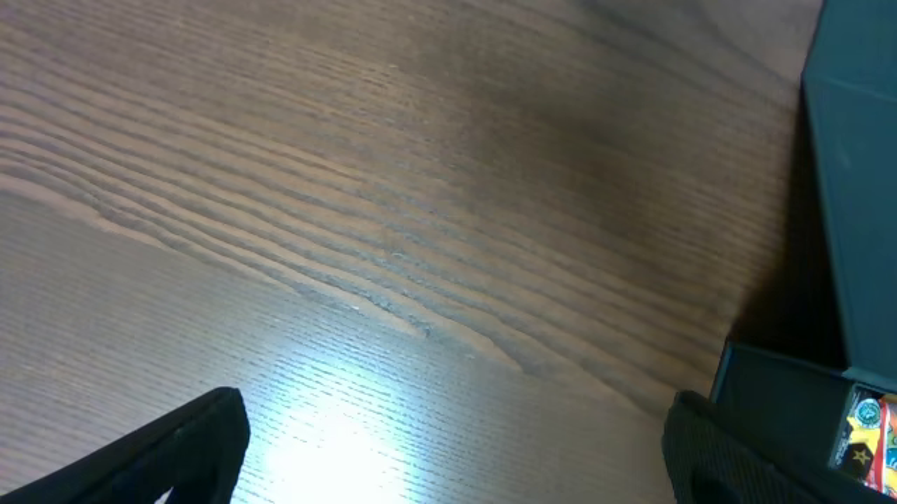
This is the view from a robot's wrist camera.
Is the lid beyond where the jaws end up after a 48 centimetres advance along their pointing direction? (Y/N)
N.

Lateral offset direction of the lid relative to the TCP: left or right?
Right.

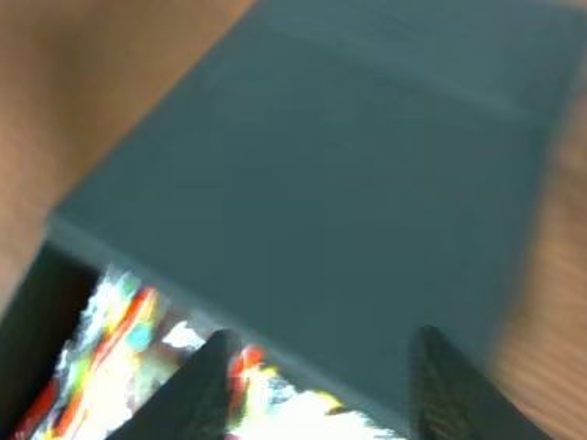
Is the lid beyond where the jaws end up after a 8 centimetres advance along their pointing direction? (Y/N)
Y.

